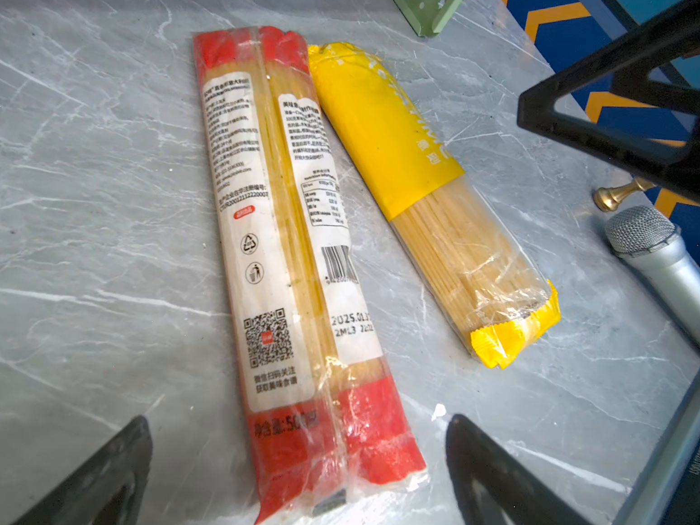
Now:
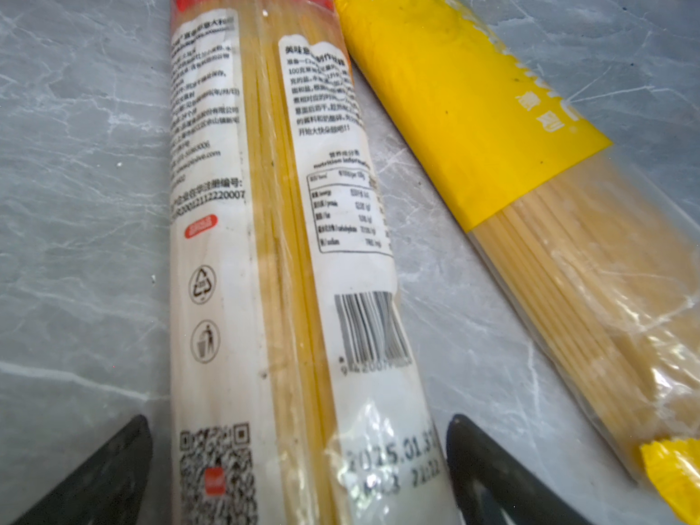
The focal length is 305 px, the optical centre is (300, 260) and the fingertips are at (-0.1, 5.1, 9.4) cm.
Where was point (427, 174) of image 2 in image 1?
[366, 184]
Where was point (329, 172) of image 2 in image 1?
[313, 182]
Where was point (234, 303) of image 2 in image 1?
[269, 252]
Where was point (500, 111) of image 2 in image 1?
[407, 150]
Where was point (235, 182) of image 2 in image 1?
[262, 187]
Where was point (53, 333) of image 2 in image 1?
[147, 277]
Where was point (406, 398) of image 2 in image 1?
[357, 296]
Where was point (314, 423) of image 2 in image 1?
[315, 305]
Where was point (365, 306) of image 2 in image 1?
[336, 252]
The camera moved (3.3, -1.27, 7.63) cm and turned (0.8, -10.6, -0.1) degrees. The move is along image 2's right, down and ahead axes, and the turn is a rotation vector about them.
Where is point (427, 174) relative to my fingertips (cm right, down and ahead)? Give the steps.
Match in image 1: (366, 184)
Lens distortion: small, but non-square pixels can throw off triangulation
Estimated depth ≈ 15.6 cm
Right of the camera ≈ 6.5 cm
Down from the camera ≈ -4.1 cm
From the fingertips = (right, down, depth) - fingertips = (6.5, -4.1, 15.6) - (-0.1, 5.1, 9.4) = (6.6, -9.2, 6.2) cm
Between the fingers? no
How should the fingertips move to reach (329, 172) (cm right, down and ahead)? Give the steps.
Match in image 1: (313, 182)
Lens distortion: small
Without the rotation = (313, 182) rotated by (-0.8, 10.6, 0.1) degrees = (371, 185)
Disparity in x = 371 - 329 = 42 px
Pixels from centre = 371 - 300 = 71 px
Depth = (focal length * move right - pixels from centre * move ahead) / disparity = (305 * 3.3 - 71 * 7.63) / 42 = (1006.5 - 541.73) / 42 = 464.77 / 42 = 11.1 cm
Right of the camera ≈ 1.1 cm
Down from the camera ≈ -3.0 cm
From the fingertips = (right, down, depth) - fingertips = (1.1, -3.0, 11.1) - (-0.1, 5.1, 9.4) = (1.2, -8.1, 1.7) cm
Between the fingers? no
